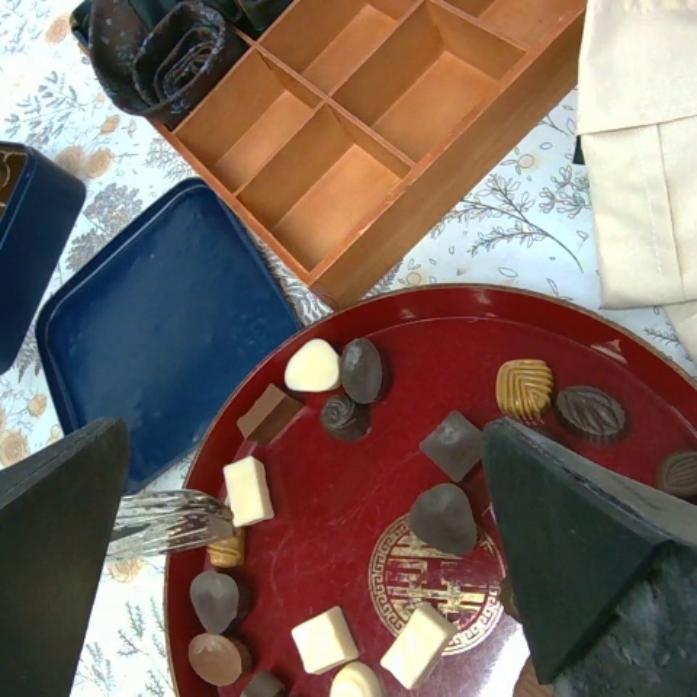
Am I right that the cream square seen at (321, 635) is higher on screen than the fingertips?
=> No
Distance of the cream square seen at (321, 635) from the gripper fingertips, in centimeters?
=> Approximately 20.8 cm
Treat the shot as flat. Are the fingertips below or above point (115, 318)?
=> Below
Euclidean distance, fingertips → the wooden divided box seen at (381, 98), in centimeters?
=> Approximately 31.8 cm
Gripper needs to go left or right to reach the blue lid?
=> Left
